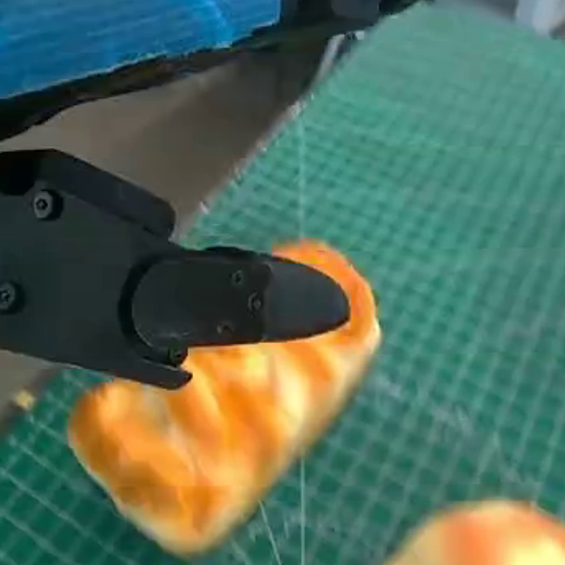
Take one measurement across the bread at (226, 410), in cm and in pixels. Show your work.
True size ≈ 11.3 cm
Edge pixels: (112, 497), (372, 301)
Size in the image = √((372 − 112)² + (497 − 301)²) = 326 px
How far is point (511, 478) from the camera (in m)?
0.226
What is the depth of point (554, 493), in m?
0.222
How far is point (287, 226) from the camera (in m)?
0.304
